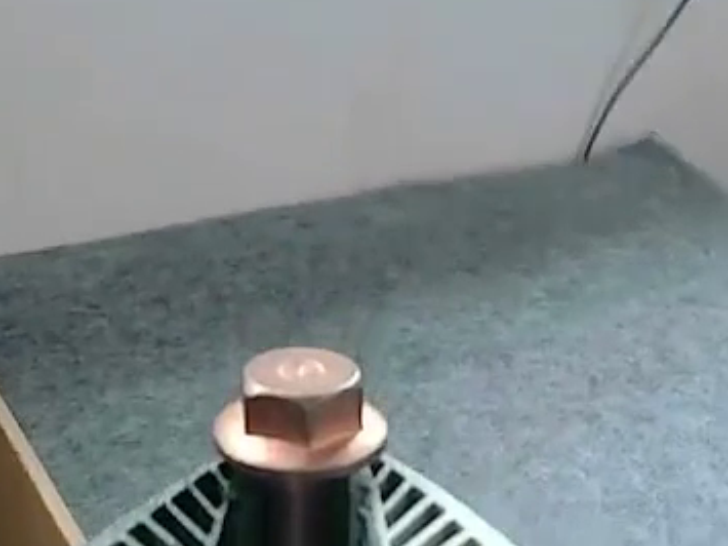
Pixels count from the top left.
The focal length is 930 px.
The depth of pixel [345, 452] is 11 centimeters.
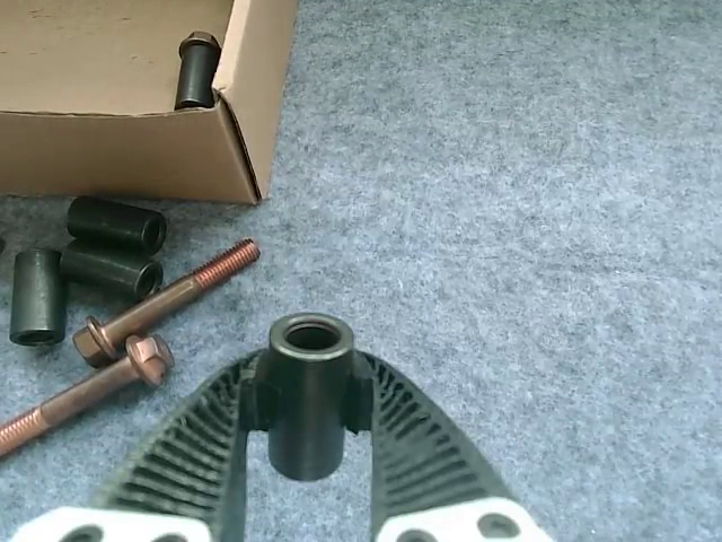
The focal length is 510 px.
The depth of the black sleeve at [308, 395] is 11 centimeters.
